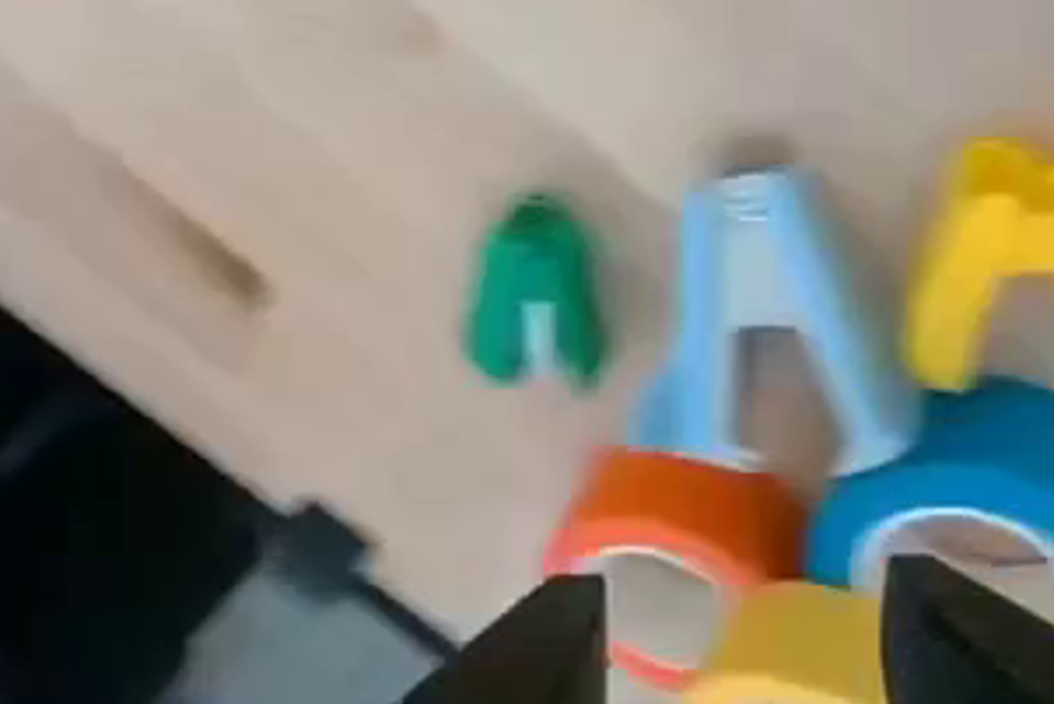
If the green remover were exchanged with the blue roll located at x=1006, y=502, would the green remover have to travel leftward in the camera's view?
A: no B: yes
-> A
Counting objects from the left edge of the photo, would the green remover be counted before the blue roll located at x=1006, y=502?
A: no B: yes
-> B
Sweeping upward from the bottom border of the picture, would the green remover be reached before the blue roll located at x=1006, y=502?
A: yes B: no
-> B
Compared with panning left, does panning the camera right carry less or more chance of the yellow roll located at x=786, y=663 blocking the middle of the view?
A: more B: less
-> A
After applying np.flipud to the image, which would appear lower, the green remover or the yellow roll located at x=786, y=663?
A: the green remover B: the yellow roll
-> A
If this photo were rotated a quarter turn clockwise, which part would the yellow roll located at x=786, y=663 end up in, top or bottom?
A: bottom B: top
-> A
